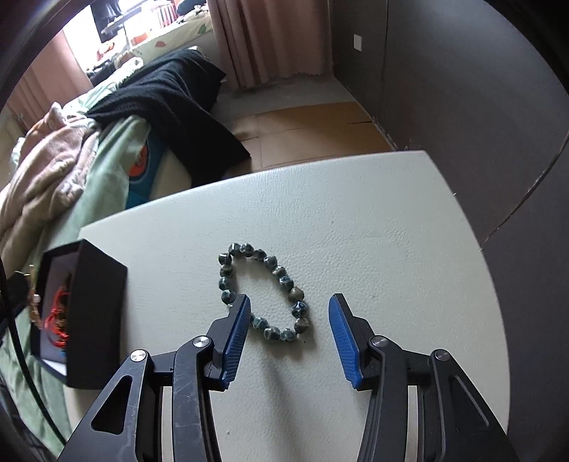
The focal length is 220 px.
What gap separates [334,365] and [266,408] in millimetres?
51

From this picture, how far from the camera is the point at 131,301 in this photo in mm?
150

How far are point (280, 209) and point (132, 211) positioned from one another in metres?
0.169

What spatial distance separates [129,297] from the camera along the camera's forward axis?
152 millimetres

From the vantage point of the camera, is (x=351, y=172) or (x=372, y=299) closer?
(x=372, y=299)

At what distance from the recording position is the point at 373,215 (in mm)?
155

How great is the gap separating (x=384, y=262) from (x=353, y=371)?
8.7 cm

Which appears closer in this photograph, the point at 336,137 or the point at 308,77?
the point at 336,137

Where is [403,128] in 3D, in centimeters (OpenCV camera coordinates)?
(44.6, -44.8, 67.4)

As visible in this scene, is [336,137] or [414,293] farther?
[336,137]

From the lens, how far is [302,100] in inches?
41.16

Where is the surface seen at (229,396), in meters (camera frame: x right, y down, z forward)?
(-0.037, 0.098, 0.113)

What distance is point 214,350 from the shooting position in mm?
74

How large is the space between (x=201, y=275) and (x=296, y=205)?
0.293 ft

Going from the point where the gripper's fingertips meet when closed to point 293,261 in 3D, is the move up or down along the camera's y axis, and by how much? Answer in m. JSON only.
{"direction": "up", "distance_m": 0.025}

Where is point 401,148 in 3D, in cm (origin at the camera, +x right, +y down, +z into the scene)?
(45.8, -38.9, 73.5)

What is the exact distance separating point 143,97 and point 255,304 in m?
0.601

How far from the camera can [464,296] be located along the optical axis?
0.115 metres

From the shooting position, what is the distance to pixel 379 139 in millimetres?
825

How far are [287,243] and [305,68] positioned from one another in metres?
1.482

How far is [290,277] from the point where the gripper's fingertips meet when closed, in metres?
0.021

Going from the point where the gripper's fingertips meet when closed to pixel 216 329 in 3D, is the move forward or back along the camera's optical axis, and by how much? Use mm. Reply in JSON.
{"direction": "back", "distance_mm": 43}

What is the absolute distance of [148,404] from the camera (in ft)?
0.154

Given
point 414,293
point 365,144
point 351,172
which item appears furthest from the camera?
point 365,144

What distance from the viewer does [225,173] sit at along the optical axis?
822 millimetres

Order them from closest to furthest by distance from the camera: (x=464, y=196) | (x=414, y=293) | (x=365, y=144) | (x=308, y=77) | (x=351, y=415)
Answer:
(x=351, y=415)
(x=414, y=293)
(x=464, y=196)
(x=365, y=144)
(x=308, y=77)

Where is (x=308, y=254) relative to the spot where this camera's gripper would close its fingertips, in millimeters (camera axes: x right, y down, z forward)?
(13, -30, 20)
